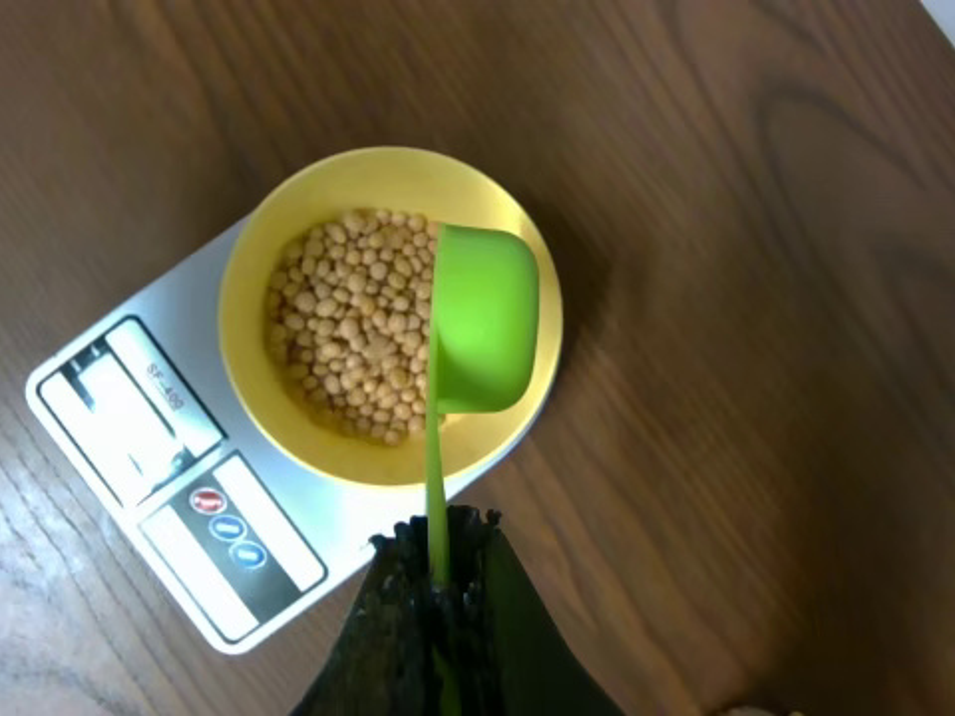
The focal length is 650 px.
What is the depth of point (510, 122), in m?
0.319
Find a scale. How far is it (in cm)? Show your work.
Position in the image: (245, 528)
Edges: (126, 300), (331, 589)
Size in the image = sqrt((331 - 126)^2 + (589 - 300)^2) = 354 px
Actual size ≈ 15.2 cm
Distance from the camera = focal length * actual size / size in the image = 650 * 15.2 / 354 = 27.9 cm
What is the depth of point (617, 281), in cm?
32.2
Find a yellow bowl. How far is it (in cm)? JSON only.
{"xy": [396, 178], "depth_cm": 24.1}
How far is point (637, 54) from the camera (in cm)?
32.9
